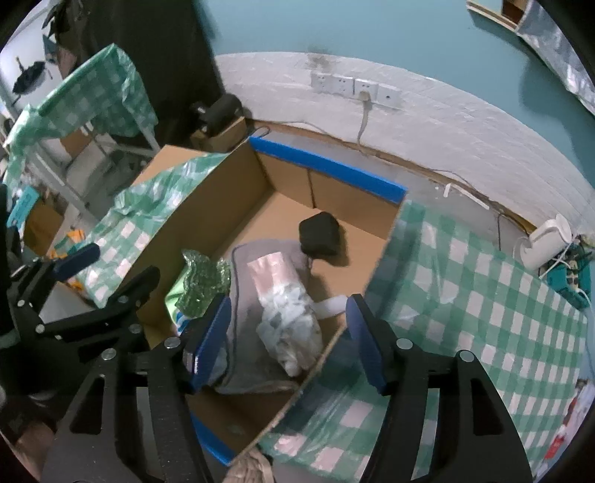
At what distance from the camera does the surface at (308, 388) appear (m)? 0.228m
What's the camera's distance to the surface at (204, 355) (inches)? 3.0in
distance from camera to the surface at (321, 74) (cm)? 67.8cm
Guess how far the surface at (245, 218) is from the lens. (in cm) 35.8cm
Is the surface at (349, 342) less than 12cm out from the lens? no
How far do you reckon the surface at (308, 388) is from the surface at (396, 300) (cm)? 15.1cm
